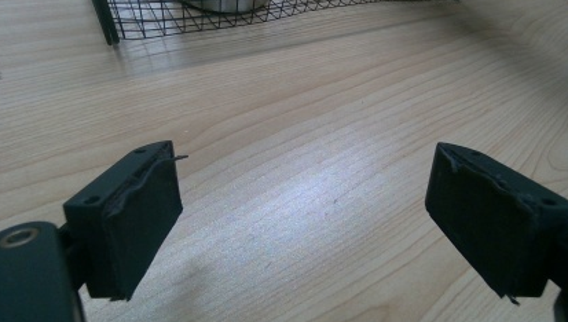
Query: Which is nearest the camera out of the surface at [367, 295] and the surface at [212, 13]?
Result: The surface at [367, 295].
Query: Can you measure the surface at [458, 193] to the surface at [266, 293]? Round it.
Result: 9 cm.
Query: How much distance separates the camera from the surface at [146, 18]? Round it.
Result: 22 cm.
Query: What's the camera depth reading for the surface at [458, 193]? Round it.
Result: 9 cm.
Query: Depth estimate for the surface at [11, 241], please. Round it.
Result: 6 cm.
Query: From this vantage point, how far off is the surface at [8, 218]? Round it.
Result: 13 cm.
